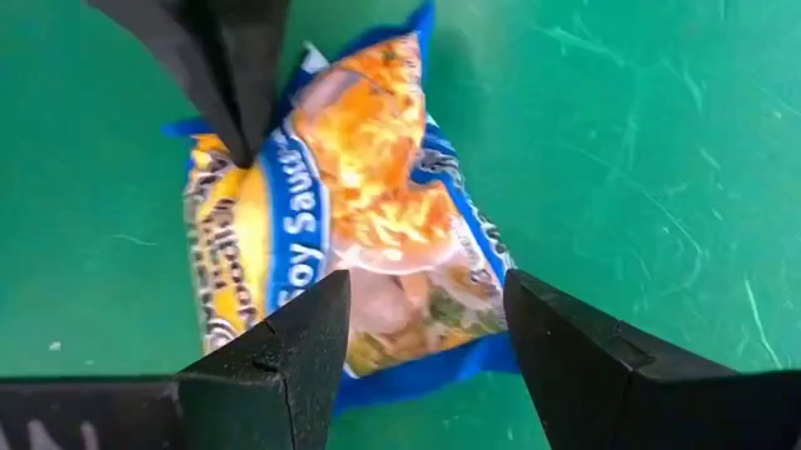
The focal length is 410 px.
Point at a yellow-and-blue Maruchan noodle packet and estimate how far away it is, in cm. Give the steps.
Location: (348, 200)
Opposite edges: (194, 271), (465, 188)
Apparent size = sqrt((465 - 194)^2 + (271 - 188)^2) = 283 px
Actual size ≈ 9.8 cm
Distance = focal length * actual size / apparent size = 410 * 9.8 / 283 = 14.2 cm
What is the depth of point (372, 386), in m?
0.134
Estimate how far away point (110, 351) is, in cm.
16.7
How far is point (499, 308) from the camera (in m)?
0.126
